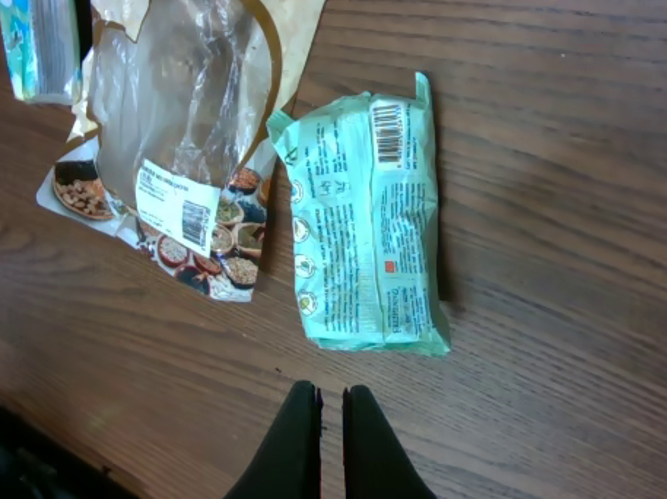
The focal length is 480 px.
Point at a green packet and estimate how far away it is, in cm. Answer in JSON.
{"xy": [367, 215], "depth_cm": 21.2}
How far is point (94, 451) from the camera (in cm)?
41.0
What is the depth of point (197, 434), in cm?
34.3
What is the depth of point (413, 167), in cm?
20.1
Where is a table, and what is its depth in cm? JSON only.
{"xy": [612, 267], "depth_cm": 19.8}
